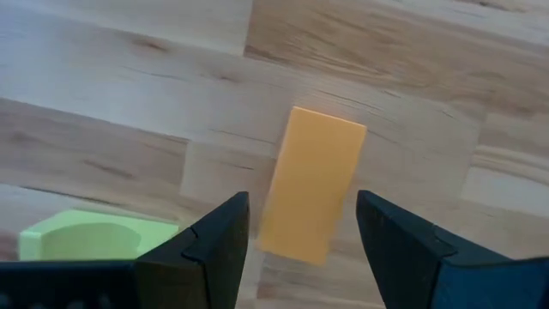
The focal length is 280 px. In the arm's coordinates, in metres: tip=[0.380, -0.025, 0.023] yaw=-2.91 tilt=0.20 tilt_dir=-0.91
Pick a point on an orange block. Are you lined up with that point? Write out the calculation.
Orange block: at (310, 185)
Spot straight below the gripper: (307, 196)
Error right in the picture ≈ 0.001 m
Error up in the picture ≈ 0.005 m
Picture right, in the arm's axes = (cos(yaw), sin(yaw)) = (cos(-2.91), sin(-2.91)) = (-0.973, -0.230)
Picture up, in the arm's axes = (-sin(yaw), cos(yaw)) = (0.230, -0.973)
Move = error right × picture right + error up × picture up = 0.001 × (-0.973, -0.230) + 0.005 × (0.230, -0.973) = (0.000, -0.005) m
New position = tip + move = (0.380, -0.025) + (0.000, -0.005) = (0.380, -0.030) m
Distance to move = √(0.000² + (-0.005)²) = 0.005 m
Lined up (within 0.02 m)? 0.005 < 0.02, so yes
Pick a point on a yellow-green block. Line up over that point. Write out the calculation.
Yellow-green block: at (94, 236)
Spot straight below the gripper: (307, 196)
Error right in the picture ≈ -0.101 m
Error up in the picture ≈ -0.023 m
Picture right, in the arm's axes = (cos(yaw), sin(yaw)) = (cos(-2.91), sin(-2.91)) = (-0.973, -0.230)
Picture up, in the arm's axes = (-sin(yaw), cos(yaw)) = (0.230, -0.973)
Move = error right × picture right + error up × picture up = -0.101 × (-0.973, -0.230) + (-0.023) × (0.230, -0.973) = (0.093, 0.046) m
New position = tip + move = (0.380, -0.025) + (0.093, 0.046) = (0.473, 0.021) m
Distance to move = √(0.093² + 0.046²) = 0.104 m
Lined up before the move (within 0.02 m)? 0.104 ≥ 0.02, so no
